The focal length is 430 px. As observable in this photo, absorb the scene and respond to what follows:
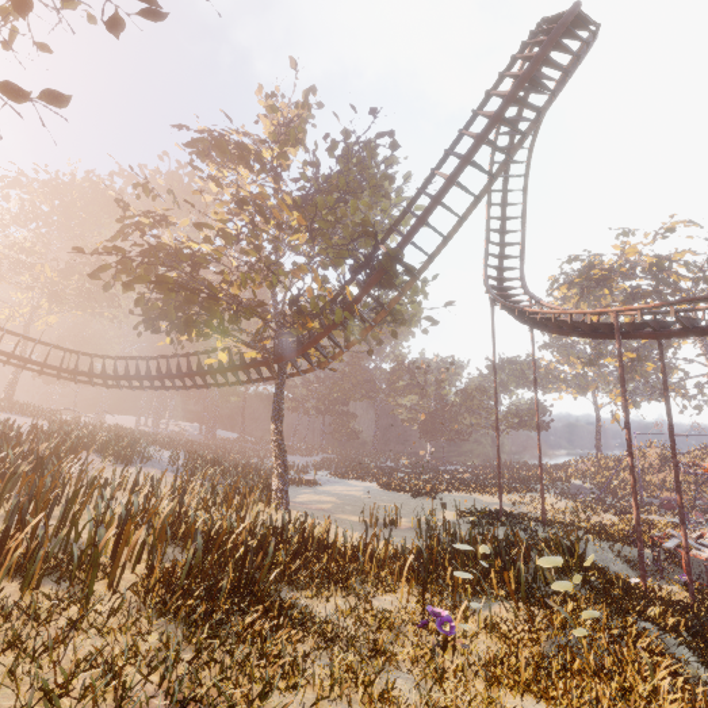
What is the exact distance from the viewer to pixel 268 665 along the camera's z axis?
18.3ft

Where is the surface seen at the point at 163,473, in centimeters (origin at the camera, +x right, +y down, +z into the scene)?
(-716, 440, 1587)

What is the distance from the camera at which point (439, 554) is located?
576 inches

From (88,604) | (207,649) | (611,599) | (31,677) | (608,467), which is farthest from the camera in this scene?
(608,467)

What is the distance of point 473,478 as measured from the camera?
44.1 m

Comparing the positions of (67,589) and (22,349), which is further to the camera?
(22,349)

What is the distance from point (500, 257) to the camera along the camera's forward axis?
90.7 feet

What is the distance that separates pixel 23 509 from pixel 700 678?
1278 cm

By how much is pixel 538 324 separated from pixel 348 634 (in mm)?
17683

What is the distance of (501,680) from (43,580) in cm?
733

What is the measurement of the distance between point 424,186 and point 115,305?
3930 centimetres

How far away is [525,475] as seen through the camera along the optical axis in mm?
47314

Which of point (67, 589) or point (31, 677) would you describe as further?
point (67, 589)

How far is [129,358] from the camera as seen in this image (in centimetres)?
2751

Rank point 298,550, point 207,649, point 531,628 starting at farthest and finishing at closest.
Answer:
1. point 298,550
2. point 531,628
3. point 207,649

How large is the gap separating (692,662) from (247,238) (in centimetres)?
1638

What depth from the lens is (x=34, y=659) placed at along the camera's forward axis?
442cm

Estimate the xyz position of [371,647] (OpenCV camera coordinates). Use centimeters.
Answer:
(28, 521, 798)

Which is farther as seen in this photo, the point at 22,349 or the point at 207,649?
the point at 22,349

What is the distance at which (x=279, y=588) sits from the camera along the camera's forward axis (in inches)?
365

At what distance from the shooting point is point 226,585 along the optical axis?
24.1 ft

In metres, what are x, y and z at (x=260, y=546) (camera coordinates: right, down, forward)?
(-2.47, 4.96, 11.32)

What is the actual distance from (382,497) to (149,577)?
76.6ft
